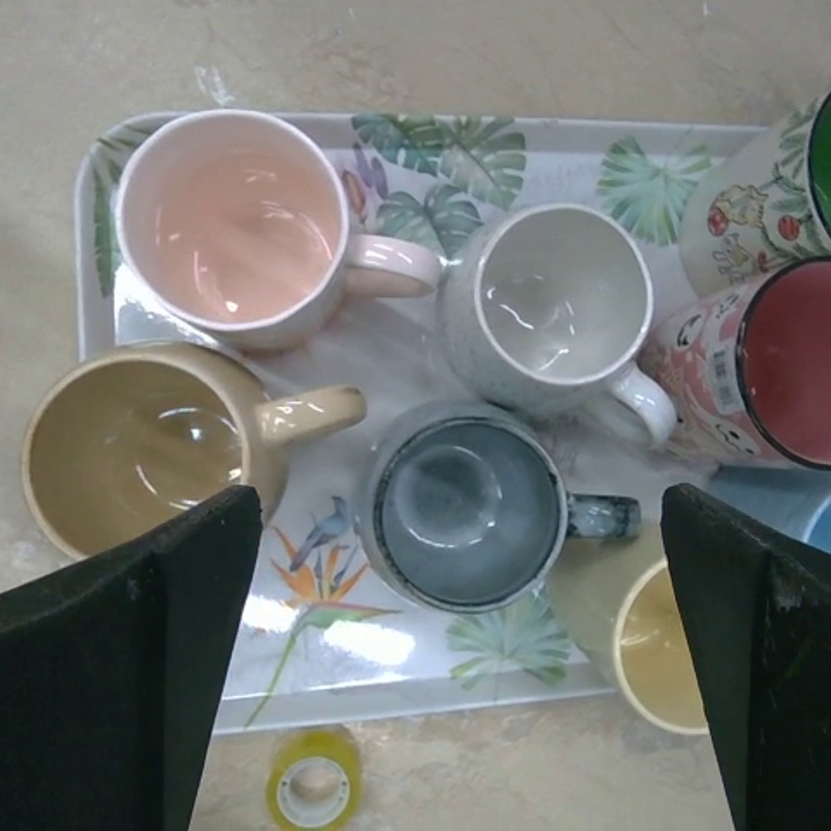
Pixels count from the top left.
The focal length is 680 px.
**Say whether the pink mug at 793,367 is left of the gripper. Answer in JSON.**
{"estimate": false}

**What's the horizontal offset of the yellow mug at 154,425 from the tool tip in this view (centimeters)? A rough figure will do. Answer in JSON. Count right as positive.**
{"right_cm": -15}

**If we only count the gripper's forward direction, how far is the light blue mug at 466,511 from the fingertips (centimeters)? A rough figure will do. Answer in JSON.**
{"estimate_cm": 11}

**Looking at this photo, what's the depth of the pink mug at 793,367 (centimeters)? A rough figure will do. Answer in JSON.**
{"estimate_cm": 34}

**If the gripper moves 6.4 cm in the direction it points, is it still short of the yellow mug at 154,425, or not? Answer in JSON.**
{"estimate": true}

